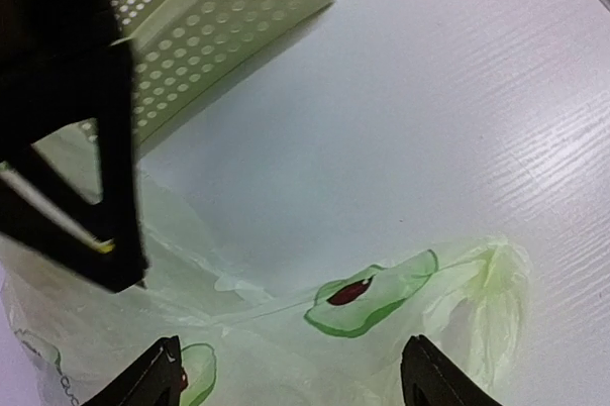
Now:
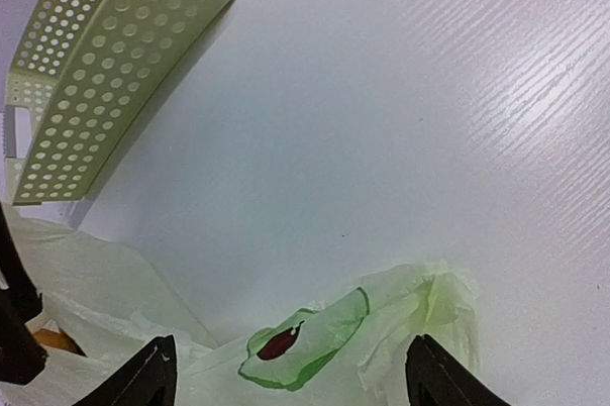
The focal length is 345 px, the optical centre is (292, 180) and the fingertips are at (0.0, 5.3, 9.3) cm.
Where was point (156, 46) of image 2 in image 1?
[253, 27]
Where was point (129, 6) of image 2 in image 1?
out of view
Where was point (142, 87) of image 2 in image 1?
[227, 60]
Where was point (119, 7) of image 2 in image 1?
out of view
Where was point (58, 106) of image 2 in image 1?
[147, 56]
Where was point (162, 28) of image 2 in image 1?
[264, 12]
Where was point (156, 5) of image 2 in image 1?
out of view
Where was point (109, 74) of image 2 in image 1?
[204, 40]
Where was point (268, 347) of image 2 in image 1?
[340, 295]
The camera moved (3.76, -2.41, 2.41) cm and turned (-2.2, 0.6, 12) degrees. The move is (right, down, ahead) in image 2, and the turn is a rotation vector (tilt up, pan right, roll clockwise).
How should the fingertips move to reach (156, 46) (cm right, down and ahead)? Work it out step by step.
Match in image 1: (253, 27)
Lens distortion: too large to triangulate
Estimated depth ≈ 21.3 cm
Right of the camera ≈ -9.4 cm
Down from the camera ≈ -9.3 cm
From the fingertips = (right, down, depth) - fingertips = (-9.4, -9.3, 21.3) - (0.0, 5.3, 9.3) = (-9.4, -14.6, 12.0) cm
Would the fingertips close on that exact spot? no
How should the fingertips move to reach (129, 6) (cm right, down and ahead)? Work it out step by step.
Match in image 1: out of view, so can't triangulate
Estimated depth ≈ 17.3 cm
Right of the camera ≈ -9.8 cm
Down from the camera ≈ -10.5 cm
From the fingertips = (right, down, depth) - fingertips = (-9.8, -10.5, 17.3) - (0.0, 5.3, 9.3) = (-9.8, -15.8, 8.0) cm
Would the fingertips close on that exact spot? no
